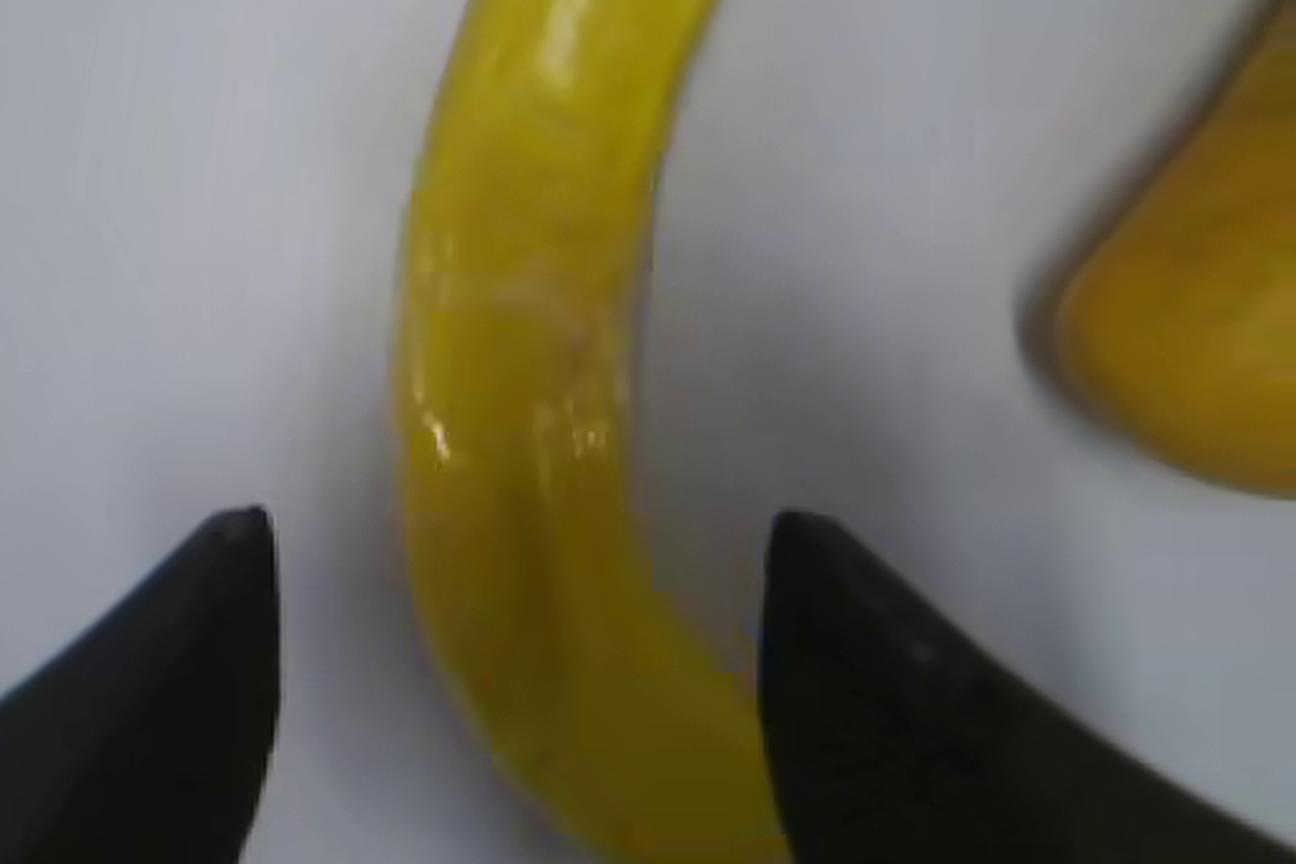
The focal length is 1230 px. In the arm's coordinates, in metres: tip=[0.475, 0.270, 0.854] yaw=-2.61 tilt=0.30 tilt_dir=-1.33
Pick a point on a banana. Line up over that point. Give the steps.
Banana: at (556, 337)
Spot straight below the gripper: (484, 488)
Error right in the picture ≈ 0.010 m
Error up in the picture ≈ 0.019 m
Picture right, in the arm's axes = (cos(yaw), sin(yaw)) = (cos(-2.61), sin(-2.61)) = (-0.862, -0.507)
Picture up, in the arm's axes = (-sin(yaw), cos(yaw)) = (0.507, -0.862)
Move = error right × picture right + error up × picture up = 0.010 × (-0.862, -0.507) + 0.019 × (0.507, -0.862) = (0.001, -0.021) m
Goal = tip + move = (0.475, 0.270) + (0.001, -0.021) = (0.476, 0.249) m
Length of the move = √(0.001² + (-0.021)²) = 0.021 m
Lined up to begin with (within 0.02 m)? 0.021 ≥ 0.02, so no
